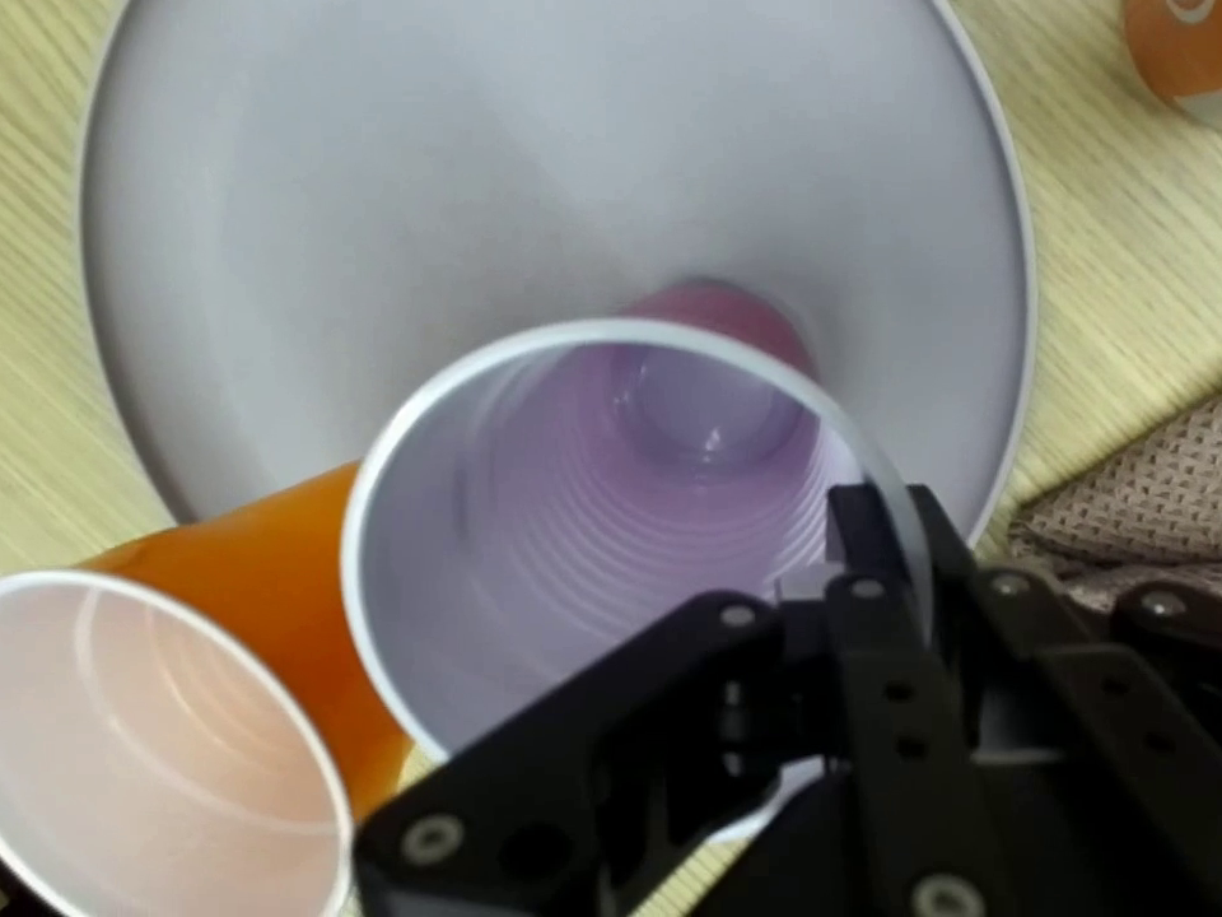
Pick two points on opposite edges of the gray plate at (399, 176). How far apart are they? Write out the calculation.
Physical size ≈ 26.4 cm
Edges: (83, 264), (1030, 264)
Size in the image = 1030 − 83 = 947 px
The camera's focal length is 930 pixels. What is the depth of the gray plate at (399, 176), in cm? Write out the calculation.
Depth = focal length × physical size / size in the image = 930 × 26.4 / 947 = 25.9 cm
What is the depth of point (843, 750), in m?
0.092
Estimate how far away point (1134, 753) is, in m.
0.088
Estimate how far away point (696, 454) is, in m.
0.258
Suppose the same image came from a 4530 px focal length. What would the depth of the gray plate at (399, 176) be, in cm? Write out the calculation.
Depth = focal length × physical size / size in the image = 4530 × 26.4 / 947 = 126.3 cm
